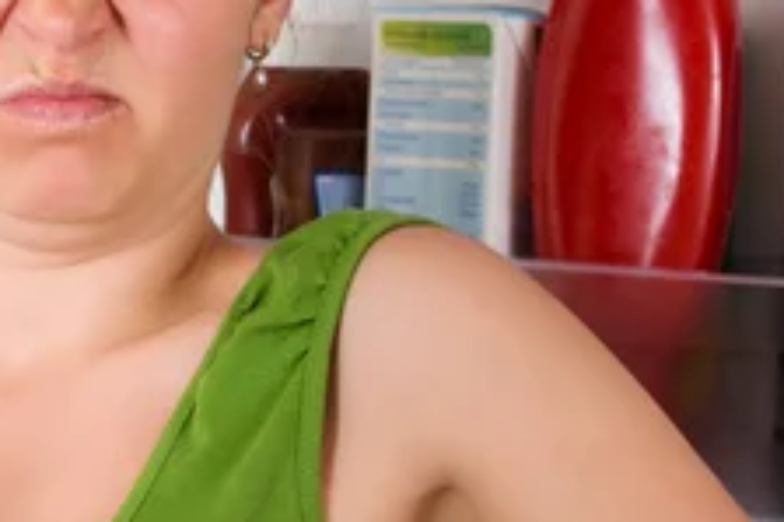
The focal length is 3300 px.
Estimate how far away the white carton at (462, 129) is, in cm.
179.3
